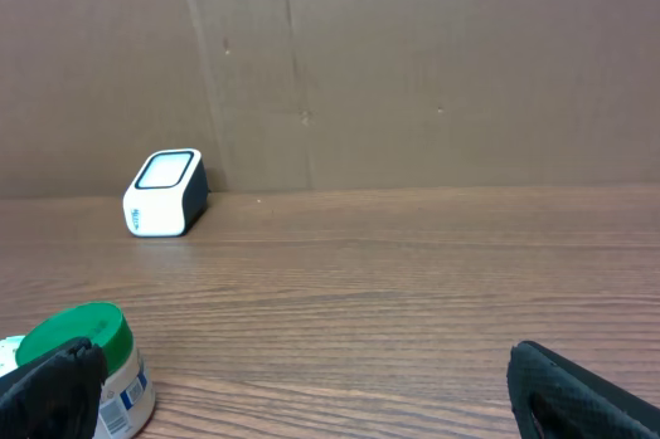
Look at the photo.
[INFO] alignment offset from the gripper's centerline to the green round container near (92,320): left: 0.15 meters, down: 0.11 meters
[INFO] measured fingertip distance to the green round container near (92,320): 0.24 meters
